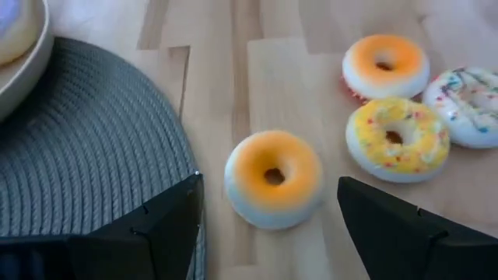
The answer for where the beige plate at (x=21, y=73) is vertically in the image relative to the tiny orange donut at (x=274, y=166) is up.
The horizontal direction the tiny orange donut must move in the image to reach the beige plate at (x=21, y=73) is left.
